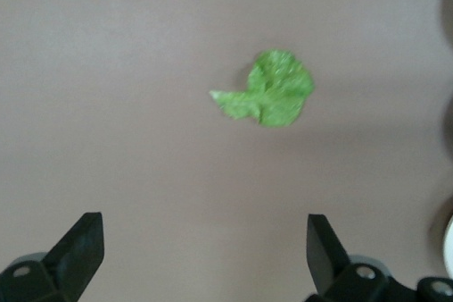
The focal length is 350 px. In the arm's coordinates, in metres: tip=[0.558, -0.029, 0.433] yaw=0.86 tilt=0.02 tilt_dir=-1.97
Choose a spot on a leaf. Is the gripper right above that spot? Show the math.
Leaf: at (280, 83)
Going straight down, the gripper lands at: (226, 115)
Offset right in the picture ≈ 0.092 m
Offset up in the picture ≈ 0.053 m
Picture right, in the arm's axes = (cos(yaw), sin(yaw)) = (cos(0.86), sin(0.86)) = (0.652, 0.758)
Picture up, in the arm's axes = (-sin(yaw), cos(yaw)) = (-0.758, 0.652)
Move = offset right × picture right + offset up × picture up = 0.092 × (0.652, 0.758) + 0.053 × (-0.758, 0.652) = (0.020, 0.104) m
New position = tip + move = (0.558, -0.029) + (0.020, 0.104) = (0.578, 0.075) m
Length of the move = √(0.020² + 0.104²) = 0.106 m
Lined up (within 0.02 m)? 0.106 ≥ 0.02, so no
